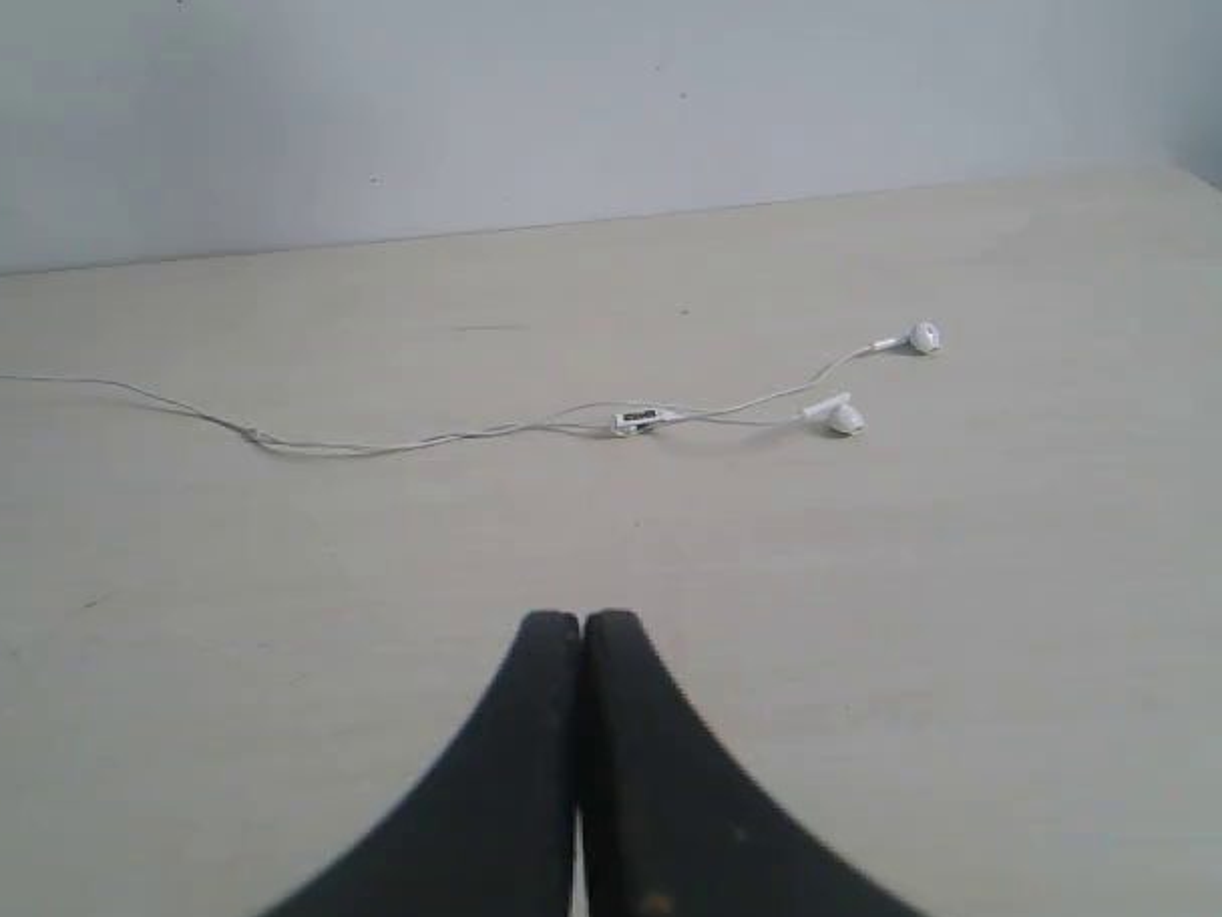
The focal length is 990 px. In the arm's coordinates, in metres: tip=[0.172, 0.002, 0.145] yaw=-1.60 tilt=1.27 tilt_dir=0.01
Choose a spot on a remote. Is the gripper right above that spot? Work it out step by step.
Remote: pixel (638, 419)
Spot straight below the gripper: below the image
Error right in the image ≈ 0.010 m
Error up in the image ≈ 0.302 m
Image right, in the arm's axes = (cos(yaw), sin(yaw)) = (cos(-1.60), sin(-1.60)) = (-0.029, -1.000)
Image up, in the arm's axes = (-sin(yaw), cos(yaw)) = (1.000, -0.029)
Move = error right · image right + error up · image up = 0.010 · (-0.029, -1.000) + 0.302 · (1.000, -0.029) = (0.302, -0.019) m
New position = tip + move = (0.172, 0.002) + (0.302, -0.019) = (0.474, -0.017) m
Distance to move = √(0.302² + (-0.019)²) = 0.303 m
Lined up (within 0.02 m)? 0.303 ≥ 0.02, so no
